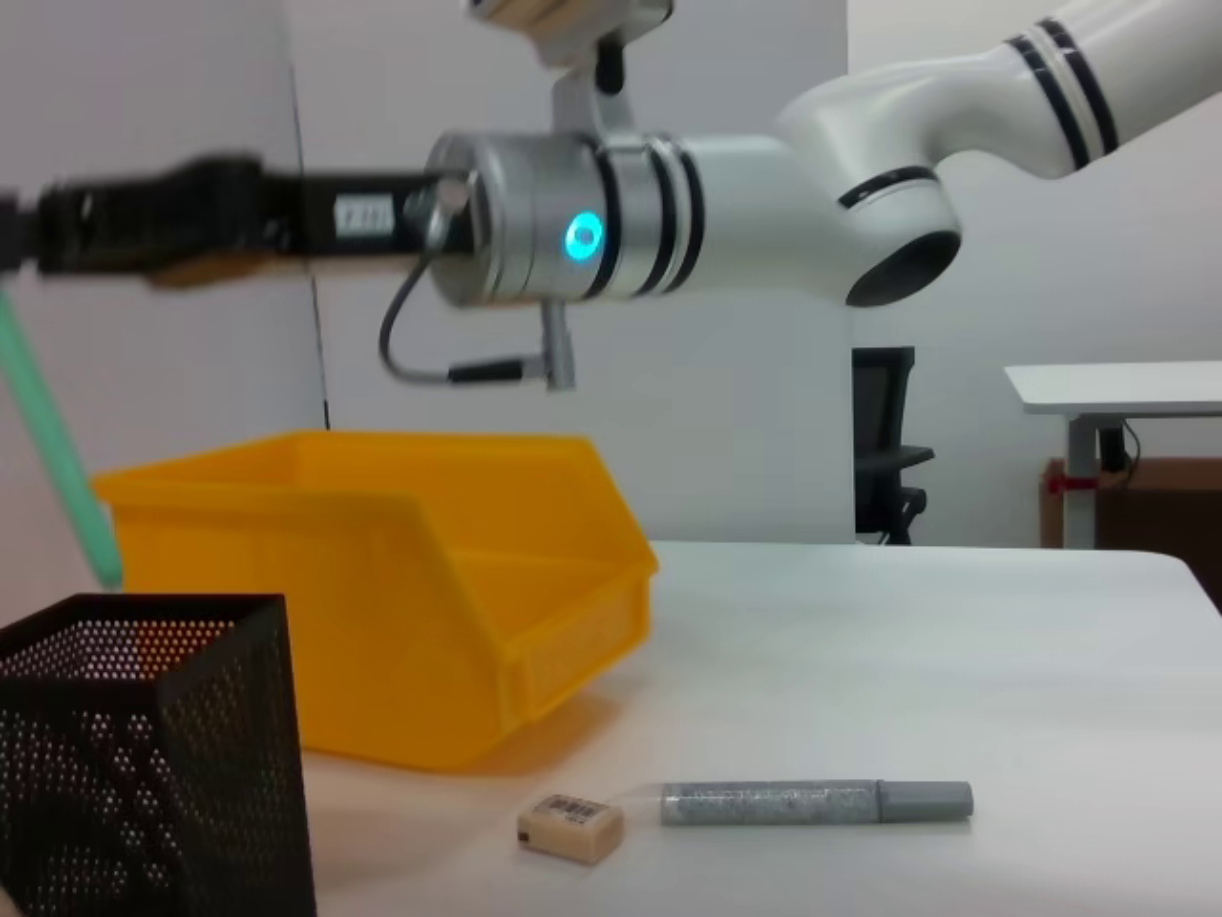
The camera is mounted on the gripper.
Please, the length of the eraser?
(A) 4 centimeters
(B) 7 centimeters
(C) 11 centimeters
A
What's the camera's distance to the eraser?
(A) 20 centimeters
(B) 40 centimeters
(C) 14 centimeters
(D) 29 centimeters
B
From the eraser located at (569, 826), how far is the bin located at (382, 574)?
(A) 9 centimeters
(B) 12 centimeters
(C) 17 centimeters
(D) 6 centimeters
B
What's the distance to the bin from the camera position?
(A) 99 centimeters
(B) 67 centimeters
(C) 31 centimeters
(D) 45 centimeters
D
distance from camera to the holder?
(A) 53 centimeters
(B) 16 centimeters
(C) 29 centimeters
C
